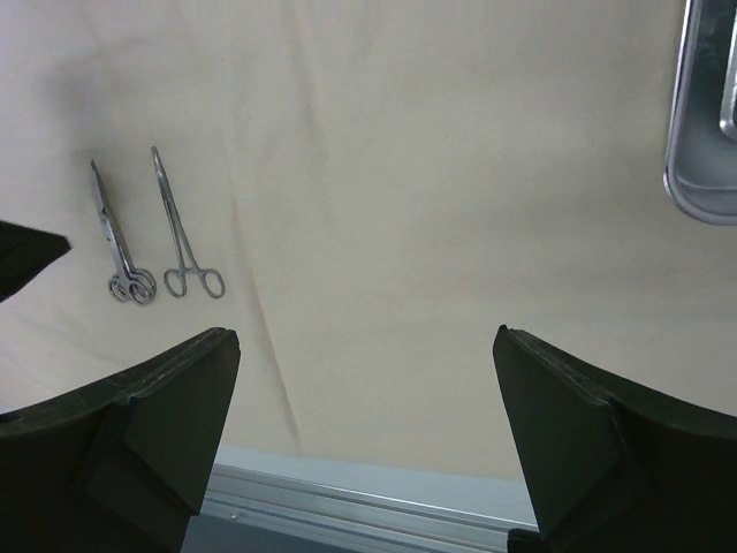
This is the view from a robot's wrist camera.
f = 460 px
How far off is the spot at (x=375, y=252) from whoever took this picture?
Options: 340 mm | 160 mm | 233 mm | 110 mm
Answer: 340 mm
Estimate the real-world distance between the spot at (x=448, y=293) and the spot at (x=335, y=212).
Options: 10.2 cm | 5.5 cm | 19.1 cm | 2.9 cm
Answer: 10.2 cm
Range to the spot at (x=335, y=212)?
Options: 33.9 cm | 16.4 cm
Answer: 33.9 cm
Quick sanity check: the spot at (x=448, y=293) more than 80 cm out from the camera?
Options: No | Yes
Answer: No
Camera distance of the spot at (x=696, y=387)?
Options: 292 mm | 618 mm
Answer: 292 mm
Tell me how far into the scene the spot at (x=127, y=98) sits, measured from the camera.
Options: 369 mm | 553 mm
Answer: 369 mm
